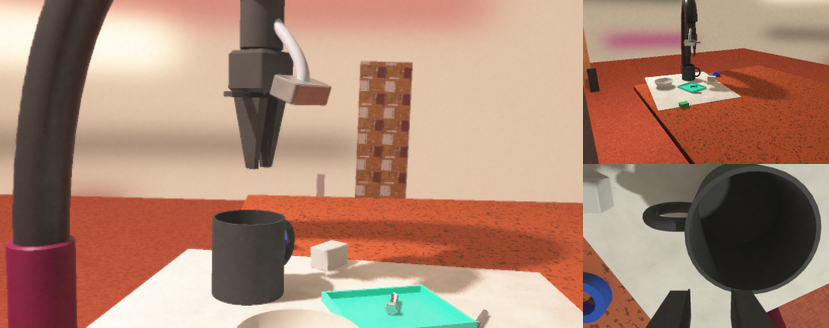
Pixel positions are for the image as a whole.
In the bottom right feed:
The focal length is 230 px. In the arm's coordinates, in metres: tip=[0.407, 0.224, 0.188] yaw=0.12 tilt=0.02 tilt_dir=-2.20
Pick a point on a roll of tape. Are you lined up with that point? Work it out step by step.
Roll of tape: pixel (594, 289)
Where the gripper would land: (712, 215)
Gap right in the image ≈ -0.125 m
Gap up in the image ≈ -0.079 m
Image right, in the arm's axes = (cos(yaw), sin(yaw)) = (cos(0.12), sin(0.12)) = (0.993, 0.120)
Image up, in the arm's axes = (-sin(yaw), cos(yaw)) = (-0.120, 0.993)
Move = gap right × image right + gap up × image up = -0.125 × (0.993, 0.120) + (-0.079) × (-0.120, 0.993) = (-0.115, -0.093) m
Target = tip + move = (0.407, 0.224) + (-0.115, -0.093) = (0.292, 0.131) m
Distance to move = √((-0.115)² + (-0.093)²) = 0.148 m
Lined up (within 0.02 m)? 0.148 ≥ 0.02, so no
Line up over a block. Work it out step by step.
Block: pixel (588, 195)
Where the gripper would land: (712, 215)
Gap right in the image ≈ -0.107 m
Gap up in the image ≈ 0.024 m
Image right, in the arm's axes = (cos(yaw), sin(yaw)) = (cos(0.12), sin(0.12)) = (0.993, 0.120)
Image up, in the arm's axes = (-sin(yaw), cos(yaw)) = (-0.120, 0.993)
Move = gap right × image right + gap up × image up = -0.107 × (0.993, 0.120) + 0.024 × (-0.120, 0.993) = (-0.109, 0.011) m
Target = tip + move = (0.407, 0.224) + (-0.109, 0.011) = (0.298, 0.235) m
Distance to move = √((-0.109)² + 0.011²) = 0.110 m
Lined up before moving (within 0.02 m)? 0.110 ≥ 0.02, so no
